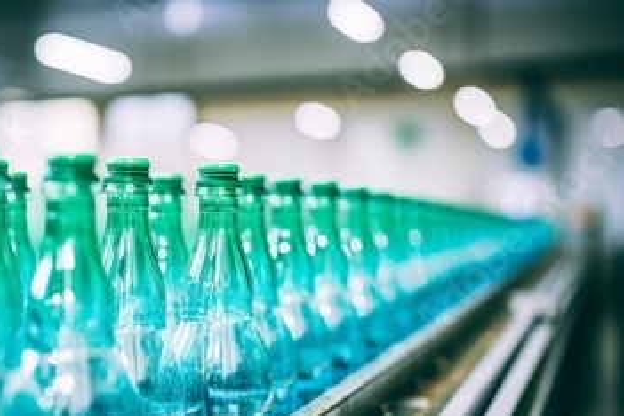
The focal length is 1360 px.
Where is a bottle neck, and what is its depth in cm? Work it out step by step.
Pixel: (217, 262)
Endpoints: (216, 315), (219, 187)
Apparent size = sqrt((219 - 216)**2 + (315 - 187)**2) = 128 px
True size ~ 10.0 cm
Depth = focal length * true size / apparent size = 1360 * 10.0 / 128 = 106.2 cm
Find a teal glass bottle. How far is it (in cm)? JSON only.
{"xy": [84, 358], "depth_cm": 89.1}
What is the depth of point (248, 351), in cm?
107.1
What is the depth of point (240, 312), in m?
1.077
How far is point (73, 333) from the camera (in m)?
0.890
